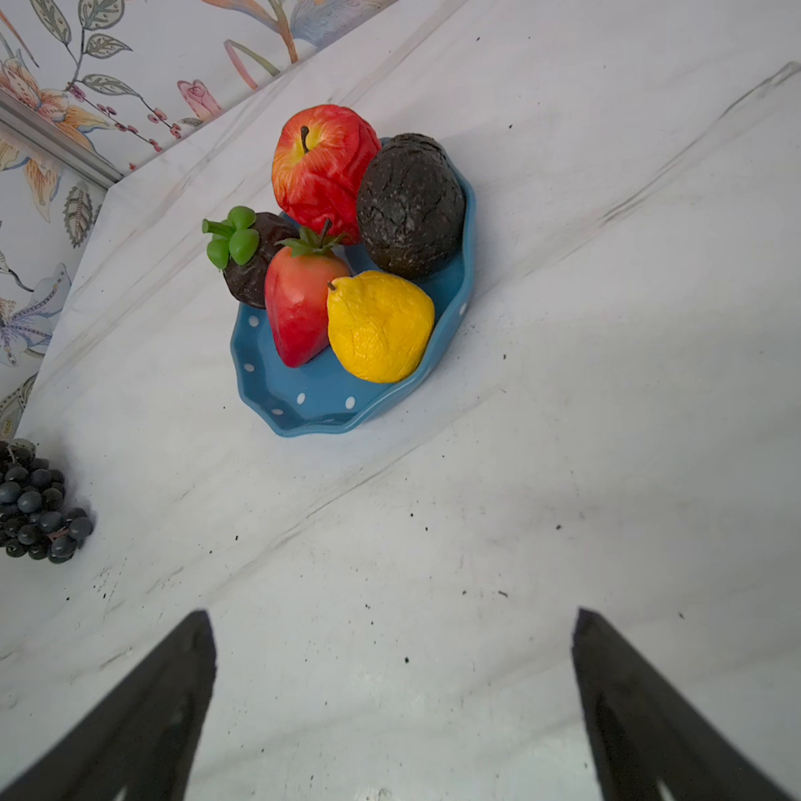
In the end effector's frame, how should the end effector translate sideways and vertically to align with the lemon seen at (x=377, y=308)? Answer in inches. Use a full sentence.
To center the lemon seen at (x=377, y=308) on the tool axis, the gripper moves 0.3 in left and 0.8 in up.

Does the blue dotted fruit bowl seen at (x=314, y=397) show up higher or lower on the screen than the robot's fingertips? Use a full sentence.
The blue dotted fruit bowl seen at (x=314, y=397) is higher in the photo.

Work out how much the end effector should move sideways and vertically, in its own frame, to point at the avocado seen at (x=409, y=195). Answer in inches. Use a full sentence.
The sideways and vertical offset from the gripper's axis to the avocado seen at (x=409, y=195) is 0.3 in right and 2.7 in up.

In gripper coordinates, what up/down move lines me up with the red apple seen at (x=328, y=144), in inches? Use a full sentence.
The up/down move of the end effector in its own frame that lines it up with the red apple seen at (x=328, y=144) is 3.5 in up.

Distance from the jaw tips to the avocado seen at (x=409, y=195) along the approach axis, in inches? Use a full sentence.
In the gripper's forward direction, the gap from the tips to the avocado seen at (x=409, y=195) measures 6.9 in.

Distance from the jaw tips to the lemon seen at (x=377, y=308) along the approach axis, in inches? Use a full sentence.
In the gripper's forward direction, the gap from the tips to the lemon seen at (x=377, y=308) measures 6.0 in.

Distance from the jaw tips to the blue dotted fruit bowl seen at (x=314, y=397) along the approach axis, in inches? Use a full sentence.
In the gripper's forward direction, the gap from the tips to the blue dotted fruit bowl seen at (x=314, y=397) measures 7.8 in.

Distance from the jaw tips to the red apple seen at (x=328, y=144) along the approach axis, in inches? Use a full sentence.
In the gripper's forward direction, the gap from the tips to the red apple seen at (x=328, y=144) measures 9.0 in.

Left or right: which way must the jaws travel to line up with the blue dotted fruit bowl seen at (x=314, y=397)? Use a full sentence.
To center on the blue dotted fruit bowl seen at (x=314, y=397), the arm must translate left.

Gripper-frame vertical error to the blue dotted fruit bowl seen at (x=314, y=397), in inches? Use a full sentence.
The up/down offset of the blue dotted fruit bowl seen at (x=314, y=397) from the tool axis, in gripper coordinates, is 1.9 in down.

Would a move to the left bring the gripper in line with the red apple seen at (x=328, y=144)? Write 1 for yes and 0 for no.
1

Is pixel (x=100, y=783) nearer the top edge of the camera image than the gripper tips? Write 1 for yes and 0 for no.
0.

